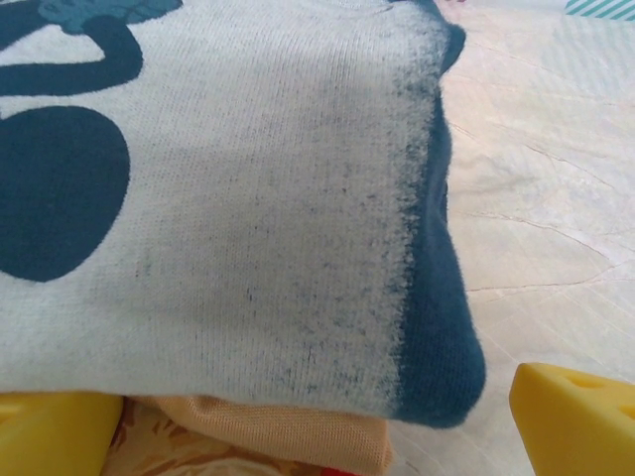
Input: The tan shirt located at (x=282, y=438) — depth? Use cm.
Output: approximately 7cm
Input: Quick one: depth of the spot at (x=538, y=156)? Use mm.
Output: approximately 231mm
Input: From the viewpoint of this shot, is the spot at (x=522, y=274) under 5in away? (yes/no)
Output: no
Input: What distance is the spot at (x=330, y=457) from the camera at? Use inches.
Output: approximately 3in
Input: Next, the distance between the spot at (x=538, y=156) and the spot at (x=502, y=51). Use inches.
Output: approximately 5in
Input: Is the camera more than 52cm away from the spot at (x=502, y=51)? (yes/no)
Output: no
